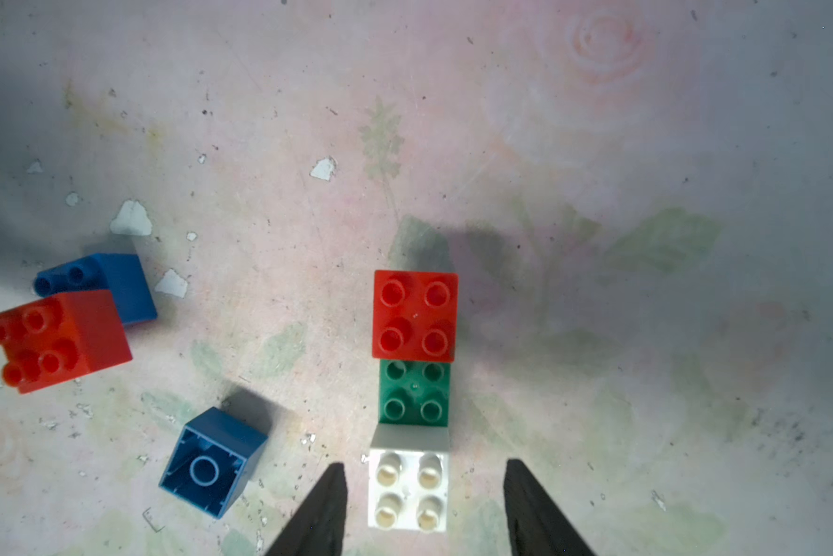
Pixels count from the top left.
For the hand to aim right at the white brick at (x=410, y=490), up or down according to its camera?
Down
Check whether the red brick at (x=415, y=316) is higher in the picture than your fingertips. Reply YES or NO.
YES
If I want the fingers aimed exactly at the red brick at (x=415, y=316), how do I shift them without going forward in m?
Left by 0.001 m and up by 0.027 m
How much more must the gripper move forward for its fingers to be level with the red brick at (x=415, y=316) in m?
0.038 m
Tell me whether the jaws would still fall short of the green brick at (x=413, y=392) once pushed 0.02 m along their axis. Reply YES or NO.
YES
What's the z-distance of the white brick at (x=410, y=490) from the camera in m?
0.119 m
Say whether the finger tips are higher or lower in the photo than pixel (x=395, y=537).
Higher
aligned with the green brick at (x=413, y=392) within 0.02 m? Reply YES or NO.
YES
